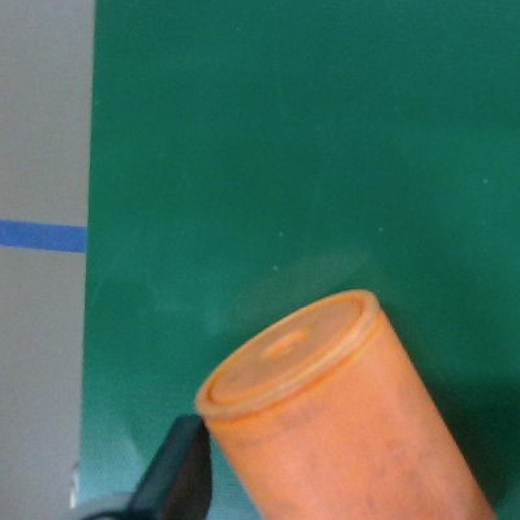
In the wrist camera view, aligning the jaws with the orange cylinder near (x=321, y=415) takes a move of 16 mm to the left and 20 mm up.
The camera is separated from the orange cylinder near (x=321, y=415) by 122 mm.
